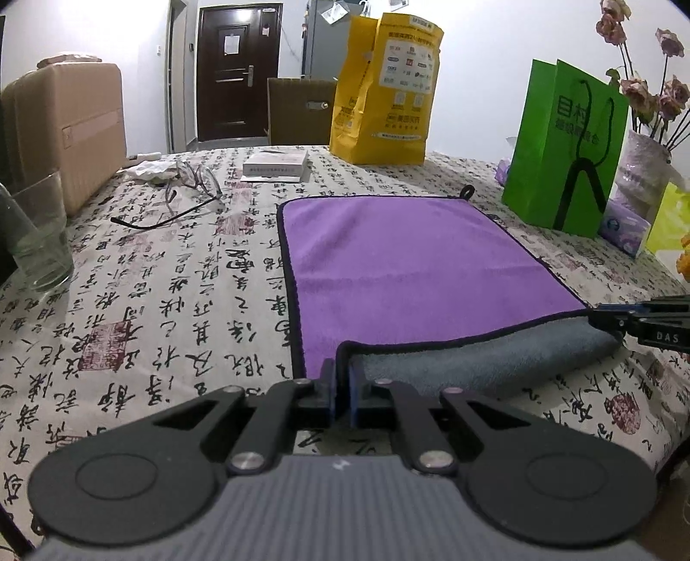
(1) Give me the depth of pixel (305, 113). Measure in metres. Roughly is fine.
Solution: 1.14 m
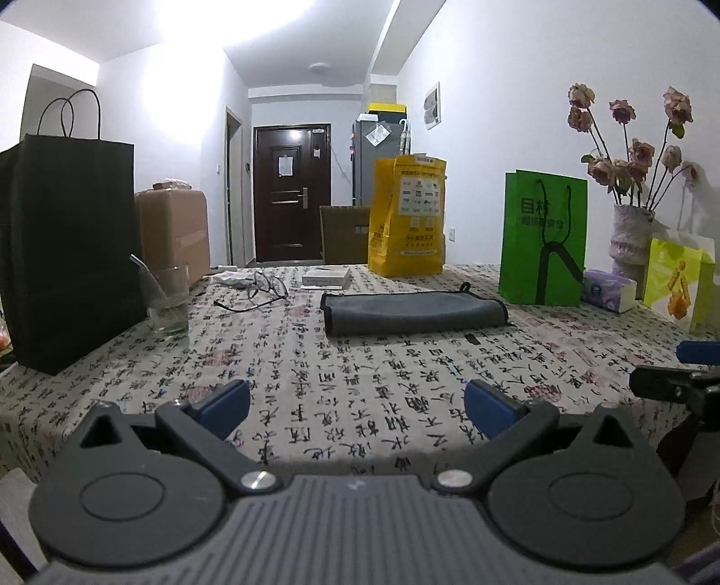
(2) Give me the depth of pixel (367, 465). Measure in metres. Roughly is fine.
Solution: 0.24 m
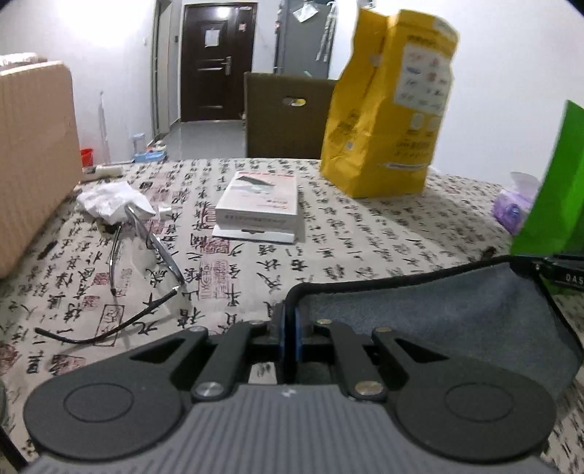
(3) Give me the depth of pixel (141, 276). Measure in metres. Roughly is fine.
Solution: 0.23 m
